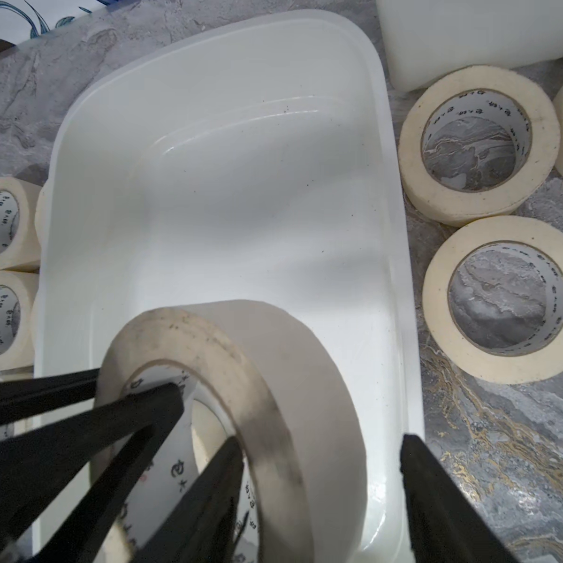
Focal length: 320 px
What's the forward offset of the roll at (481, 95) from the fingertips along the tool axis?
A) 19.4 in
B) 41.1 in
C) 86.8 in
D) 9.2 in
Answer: D
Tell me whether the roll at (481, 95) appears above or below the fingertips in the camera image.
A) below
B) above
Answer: B
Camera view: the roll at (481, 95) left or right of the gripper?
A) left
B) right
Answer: B
